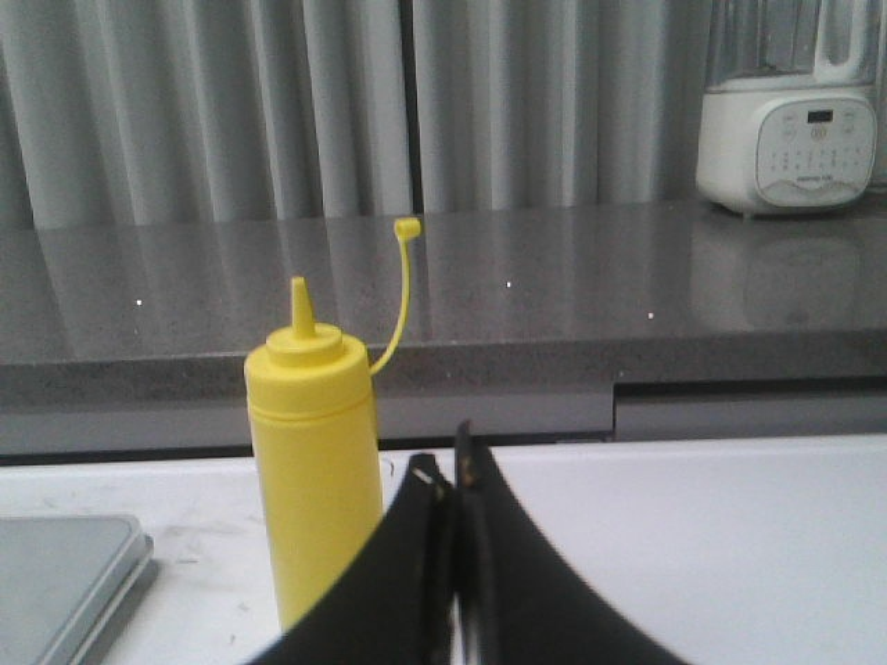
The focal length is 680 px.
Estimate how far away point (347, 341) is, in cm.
35.4
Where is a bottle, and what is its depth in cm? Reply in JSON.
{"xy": [309, 384], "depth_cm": 31.8}
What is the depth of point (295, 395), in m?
0.32
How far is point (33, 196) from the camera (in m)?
1.15
